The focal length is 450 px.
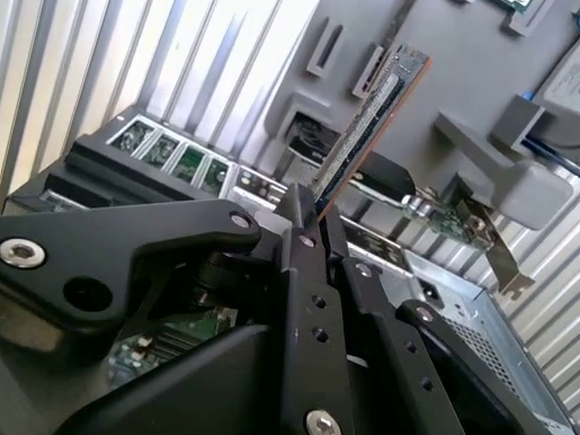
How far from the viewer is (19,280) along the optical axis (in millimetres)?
62

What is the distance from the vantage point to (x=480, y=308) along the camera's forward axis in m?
0.398

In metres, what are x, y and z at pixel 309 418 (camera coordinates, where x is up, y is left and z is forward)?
(-0.029, -0.003, 0.063)

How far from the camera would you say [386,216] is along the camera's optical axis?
1.265 ft

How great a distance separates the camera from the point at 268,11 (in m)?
0.312

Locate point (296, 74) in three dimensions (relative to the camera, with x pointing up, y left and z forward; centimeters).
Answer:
(10.3, -0.5, 32.6)

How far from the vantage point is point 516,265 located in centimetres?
27.5

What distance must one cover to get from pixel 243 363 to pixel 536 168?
20.0 cm

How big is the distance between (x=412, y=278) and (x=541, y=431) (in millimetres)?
262

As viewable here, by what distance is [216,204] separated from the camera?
110 millimetres

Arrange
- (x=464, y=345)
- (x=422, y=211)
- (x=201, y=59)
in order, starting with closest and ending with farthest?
(x=464, y=345) → (x=422, y=211) → (x=201, y=59)

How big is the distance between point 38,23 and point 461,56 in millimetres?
301

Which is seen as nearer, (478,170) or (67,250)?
(67,250)

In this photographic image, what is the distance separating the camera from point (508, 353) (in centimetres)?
34.7

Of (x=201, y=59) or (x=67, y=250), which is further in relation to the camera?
(x=201, y=59)

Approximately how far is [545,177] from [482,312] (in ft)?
0.677

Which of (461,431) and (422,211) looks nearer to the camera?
(461,431)

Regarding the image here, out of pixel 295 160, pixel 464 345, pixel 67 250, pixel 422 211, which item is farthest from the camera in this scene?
pixel 295 160

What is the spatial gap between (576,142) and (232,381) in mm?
289

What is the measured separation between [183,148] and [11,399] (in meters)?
0.272

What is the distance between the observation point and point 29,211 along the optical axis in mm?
193

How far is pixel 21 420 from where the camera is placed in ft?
0.201

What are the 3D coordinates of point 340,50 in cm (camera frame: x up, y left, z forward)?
(11.9, -3.6, 31.9)
